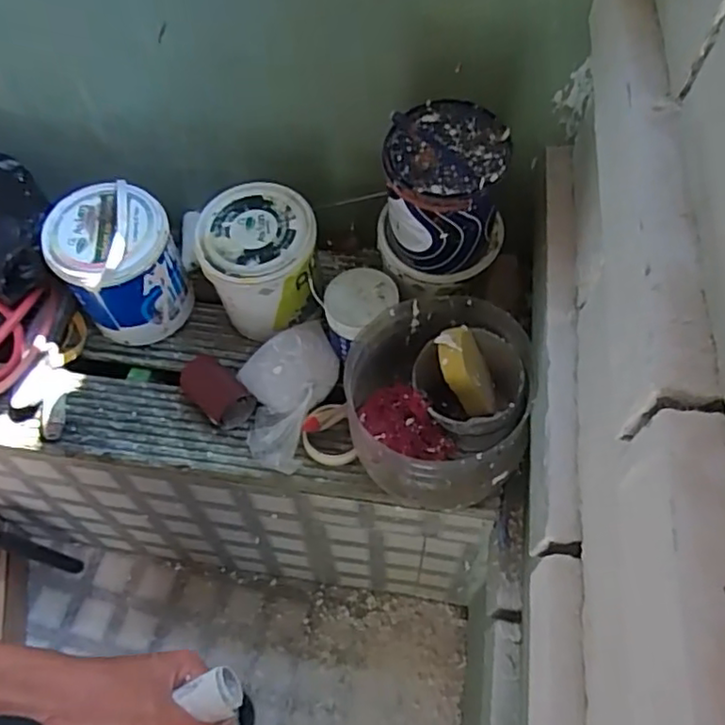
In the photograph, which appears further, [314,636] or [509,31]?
[314,636]

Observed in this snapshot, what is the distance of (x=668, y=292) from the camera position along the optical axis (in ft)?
1.413

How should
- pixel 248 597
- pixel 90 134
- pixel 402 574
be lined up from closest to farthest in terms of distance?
pixel 90 134
pixel 402 574
pixel 248 597

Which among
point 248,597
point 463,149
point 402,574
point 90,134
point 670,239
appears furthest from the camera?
point 248,597

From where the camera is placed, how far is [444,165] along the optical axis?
74.8cm

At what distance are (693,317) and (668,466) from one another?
0.110 m

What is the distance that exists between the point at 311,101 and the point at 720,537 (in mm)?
899

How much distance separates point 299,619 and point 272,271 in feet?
2.561

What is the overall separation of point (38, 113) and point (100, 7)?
224 mm

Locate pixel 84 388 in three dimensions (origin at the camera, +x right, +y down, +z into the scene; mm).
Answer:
(-441, 41, 1016)

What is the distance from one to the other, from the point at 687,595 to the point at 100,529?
1.192 meters

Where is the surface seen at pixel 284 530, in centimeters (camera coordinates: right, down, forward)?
(-13.3, 28.8, 110.1)

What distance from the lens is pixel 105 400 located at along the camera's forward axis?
101.0cm

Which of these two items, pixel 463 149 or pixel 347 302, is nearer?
pixel 463 149

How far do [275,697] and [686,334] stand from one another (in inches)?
44.96

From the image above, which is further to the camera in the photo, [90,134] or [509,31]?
[90,134]

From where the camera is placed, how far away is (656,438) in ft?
1.278

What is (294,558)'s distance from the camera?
1.236 meters

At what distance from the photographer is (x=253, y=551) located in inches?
48.39

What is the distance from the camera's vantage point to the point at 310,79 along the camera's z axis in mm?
1003

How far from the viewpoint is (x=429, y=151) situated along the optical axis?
2.479 ft

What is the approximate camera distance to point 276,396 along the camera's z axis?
944 millimetres

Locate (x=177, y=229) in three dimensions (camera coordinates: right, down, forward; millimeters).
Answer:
(-321, -231, 1114)
